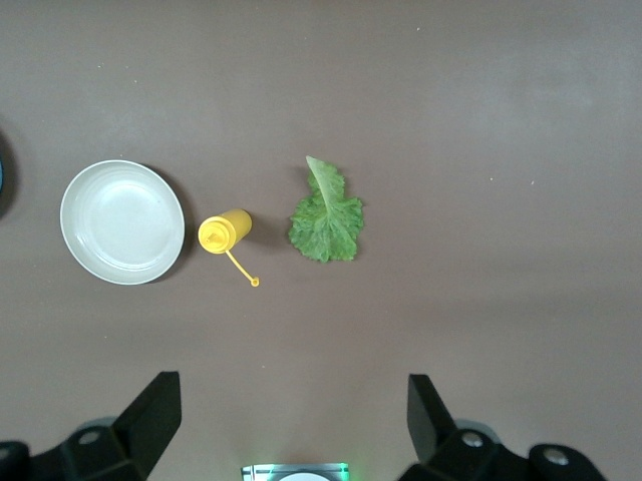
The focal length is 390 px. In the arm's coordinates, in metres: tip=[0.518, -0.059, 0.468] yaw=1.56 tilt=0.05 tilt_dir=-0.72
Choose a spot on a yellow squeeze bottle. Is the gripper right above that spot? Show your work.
Yellow squeeze bottle: at (222, 230)
Going straight down, the gripper lands at: (323, 235)
Gap right in the image ≈ -0.121 m
Gap up in the image ≈ 0.025 m
Image right, in the arm's axes = (cos(yaw), sin(yaw)) = (cos(1.56), sin(1.56)) = (0.011, 1.000)
Image up, in the arm's axes = (-sin(yaw), cos(yaw)) = (-1.000, 0.011)
Move = gap right × image right + gap up × image up = -0.121 × (0.011, 1.000) + 0.025 × (-1.000, 0.011) = (-0.026, -0.121) m
New position = tip + move = (0.518, -0.059) + (-0.026, -0.121) = (0.492, -0.180) m
Distance to move = √((-0.026)² + (-0.121)²) = 0.124 m
Lined up (within 0.02 m)? 0.124 ≥ 0.02, so no
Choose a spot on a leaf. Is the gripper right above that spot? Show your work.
Leaf: at (326, 219)
Going straight down, the gripper lands at: (323, 235)
Gap right in the image ≈ 0.006 m
Gap up in the image ≈ 0.025 m
Image right, in the arm's axes = (cos(yaw), sin(yaw)) = (cos(1.56), sin(1.56)) = (0.011, 1.000)
Image up, in the arm's axes = (-sin(yaw), cos(yaw)) = (-1.000, 0.011)
Move = gap right × image right + gap up × image up = 0.006 × (0.011, 1.000) + 0.025 × (-1.000, 0.011) = (-0.025, 0.006) m
New position = tip + move = (0.518, -0.059) + (-0.025, 0.006) = (0.493, -0.053) m
Distance to move = √((-0.025)² + 0.006²) = 0.026 m
Lined up (within 0.02 m)? 0.026 ≥ 0.02, so no
